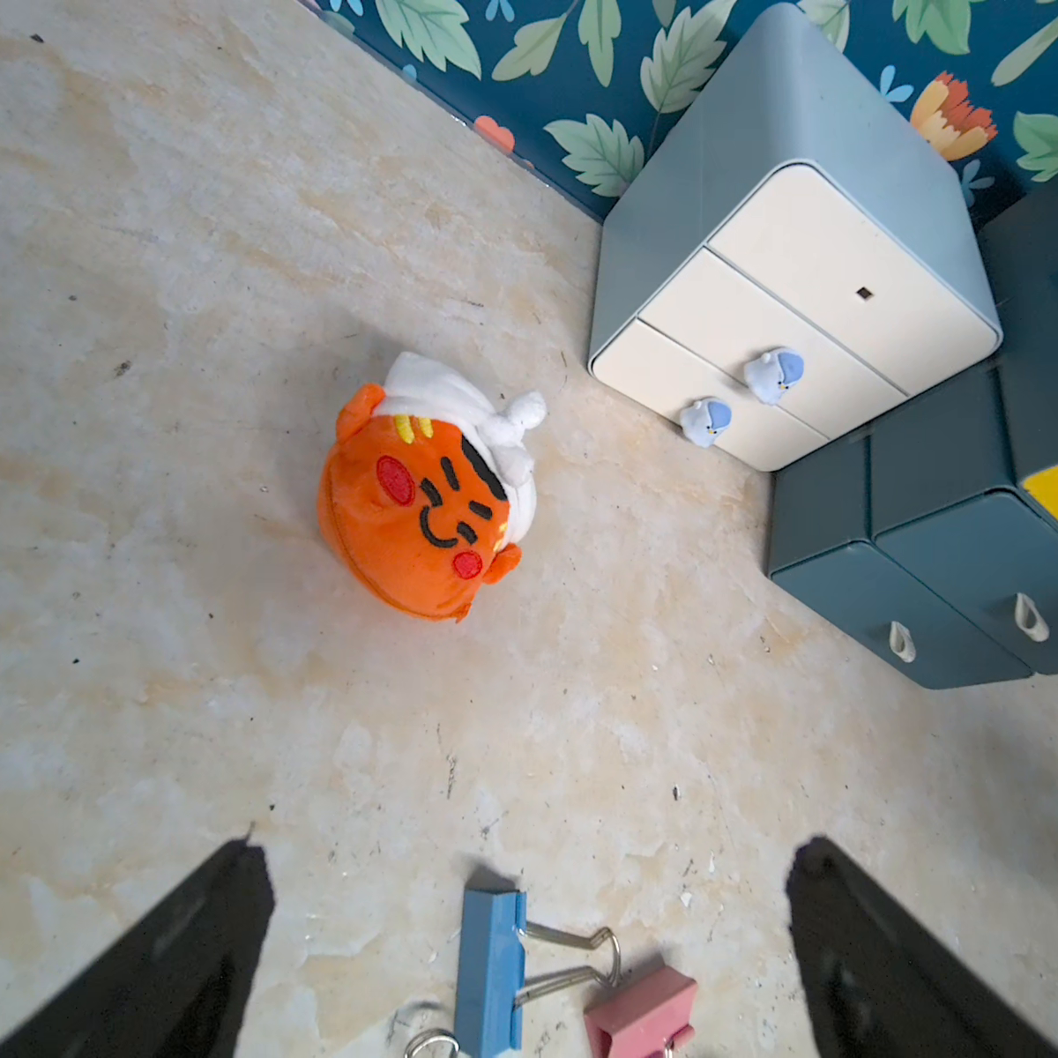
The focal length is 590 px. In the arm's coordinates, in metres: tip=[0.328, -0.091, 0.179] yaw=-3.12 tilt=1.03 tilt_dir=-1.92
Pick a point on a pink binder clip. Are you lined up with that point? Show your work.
Pink binder clip: pixel (639, 1026)
Where the gripper would land if lowered vertically: (313, 854)
Offset right in the picture ≈ 0.143 m
Offset up in the picture ≈ -0.063 m
Picture right, in the arm's axes = (cos(yaw), sin(yaw)) = (cos(-3.12), sin(-3.12)) = (-1.000, -0.022)
Picture up, in the arm's axes = (-sin(yaw), cos(yaw)) = (0.022, -1.000)
Move = offset right * picture right + offset up * picture up = 0.143 * (-1.000, -0.022) + (-0.063) * (0.022, -1.000) = (-0.144, 0.060) m
Goal = tip + move = (0.328, -0.091) + (-0.144, 0.060) = (0.184, -0.031) m
Length of the move = sqrt((-0.144)^2 + 0.060^2) = 0.156 m
Lined up (within 0.02 m)? 0.156 >= 0.02, so no
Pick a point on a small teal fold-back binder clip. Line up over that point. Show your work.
Small teal fold-back binder clip: pixel (492, 989)
Where the gripper would land if lowered vertically: (313, 854)
Offset right in the picture ≈ 0.073 m
Offset up in the picture ≈ -0.045 m
Picture right, in the arm's axes = (cos(yaw), sin(yaw)) = (cos(-3.12), sin(-3.12)) = (-1.000, -0.022)
Picture up, in the arm's axes = (-sin(yaw), cos(yaw)) = (0.022, -1.000)
Move = offset right * picture right + offset up * picture up = 0.073 * (-1.000, -0.022) + (-0.045) * (0.022, -1.000) = (-0.074, 0.043) m
Goal = tip + move = (0.328, -0.091) + (-0.074, 0.043) = (0.254, -0.048) m
Length of the move = sqrt((-0.074)^2 + 0.043^2) = 0.086 m
Lined up before moving (within 0.02 m)? 0.086 >= 0.02, so no
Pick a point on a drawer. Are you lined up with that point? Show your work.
Drawer: pixel (716, 314)
Where the gripper would land if lowered vertically: (313, 854)
Offset right in the picture ≈ 0.157 m
Offset up in the picture ≈ 0.253 m
Picture right, in the arm's axes = (cos(yaw), sin(yaw)) = (cos(-3.12), sin(-3.12)) = (-1.000, -0.022)
Picture up, in the arm's axes = (-sin(yaw), cos(yaw)) = (0.022, -1.000)
Move = offset right * picture right + offset up * picture up = 0.157 * (-1.000, -0.022) + 0.253 * (0.022, -1.000) = (-0.151, -0.256) m
Goal = tip + move = (0.328, -0.091) + (-0.151, -0.256) = (0.177, -0.347) m
Length of the move = sqrt((-0.151)^2 + (-0.256)^2) = 0.297 m
Lined up (within 0.02 m)? 0.297 >= 0.02, so no
